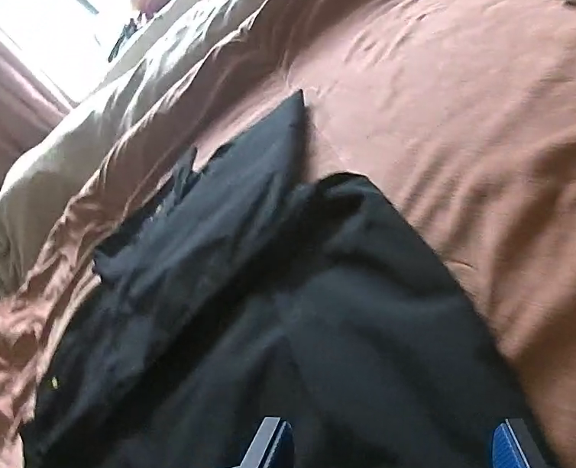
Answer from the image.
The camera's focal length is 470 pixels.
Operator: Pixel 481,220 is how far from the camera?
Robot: about 20.6cm
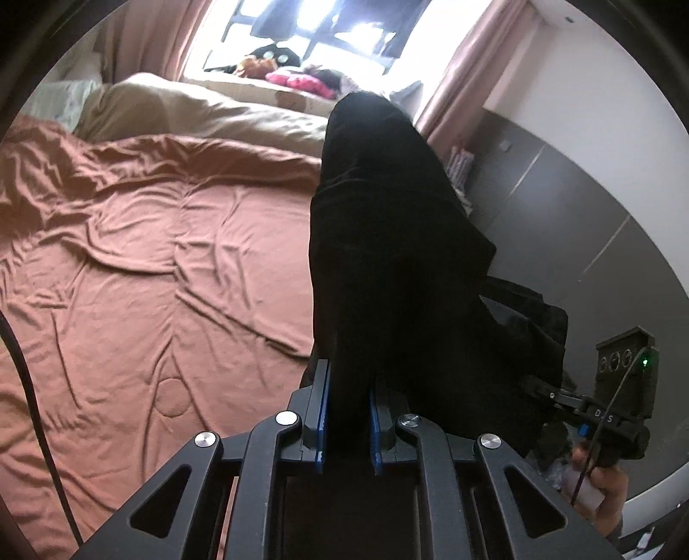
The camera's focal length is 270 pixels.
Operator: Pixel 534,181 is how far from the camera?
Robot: about 118.8cm
